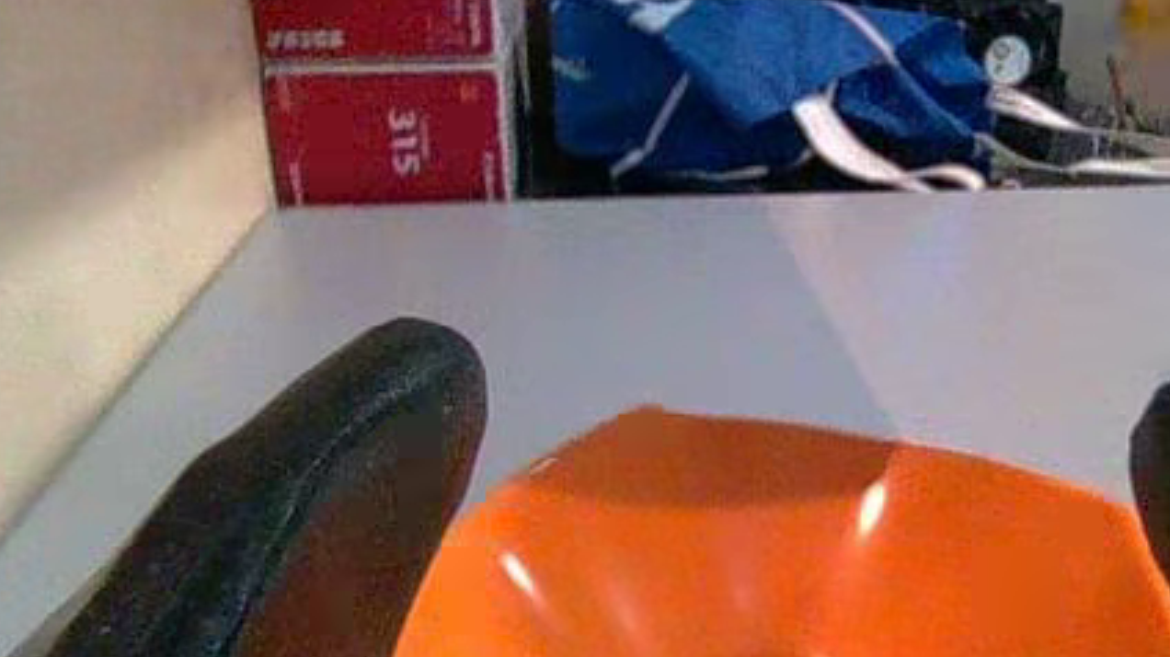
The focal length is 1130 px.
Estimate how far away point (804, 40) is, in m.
0.86
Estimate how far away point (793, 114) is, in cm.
84.5
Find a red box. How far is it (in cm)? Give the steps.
Pixel: (360, 131)
Opposite edges: (272, 136), (509, 130)
Span in the image = sqrt((509 - 272)^2 + (136 - 130)^2) = 237 px
Physical span: about 15.5 cm
Distance from the camera = focal length * physical span / span in the image = 1130 * 15.5 / 237 = 73.9 cm
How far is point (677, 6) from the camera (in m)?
0.85
